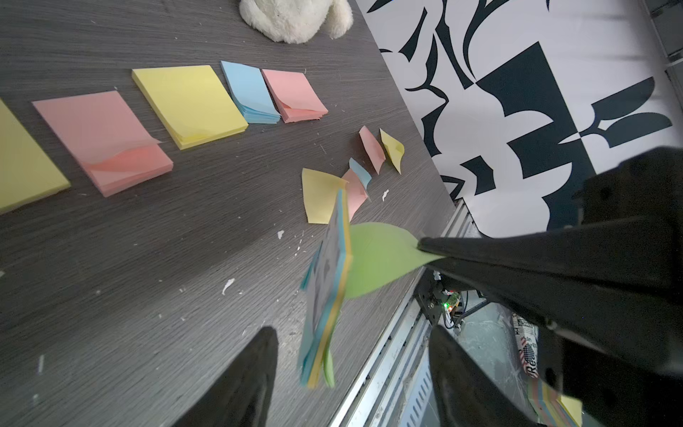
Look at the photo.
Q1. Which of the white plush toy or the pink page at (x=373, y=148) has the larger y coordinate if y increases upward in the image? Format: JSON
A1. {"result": "the white plush toy"}

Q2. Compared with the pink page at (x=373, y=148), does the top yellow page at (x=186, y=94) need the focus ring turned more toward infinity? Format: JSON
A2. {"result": "no"}

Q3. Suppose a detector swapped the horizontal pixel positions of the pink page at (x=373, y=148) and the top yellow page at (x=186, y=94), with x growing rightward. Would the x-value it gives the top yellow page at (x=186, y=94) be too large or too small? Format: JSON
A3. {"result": "too large"}

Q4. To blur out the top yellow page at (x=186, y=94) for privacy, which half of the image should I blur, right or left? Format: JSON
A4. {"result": "left"}

